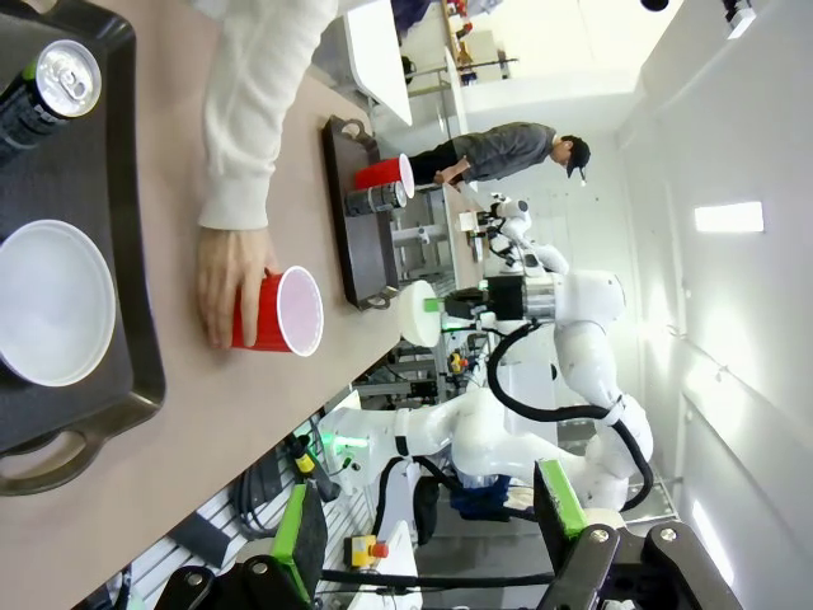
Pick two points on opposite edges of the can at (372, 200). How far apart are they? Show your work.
Real size ≈ 12.3 cm
Edge pixels: (345, 206), (406, 193)
Size in the image = √((406 − 345)² + (206 − 193)²) = 62 px
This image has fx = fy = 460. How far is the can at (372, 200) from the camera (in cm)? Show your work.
Depth = focal length × real size / size in the image = 460 × 12.3 / 62 = 91.3 cm
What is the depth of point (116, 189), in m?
0.36
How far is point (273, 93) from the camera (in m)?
0.41
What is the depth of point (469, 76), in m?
4.24
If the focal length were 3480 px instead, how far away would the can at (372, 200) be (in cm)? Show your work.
Depth = focal length × real size / size in the image = 3480 × 12.3 / 62 = 690.4 cm
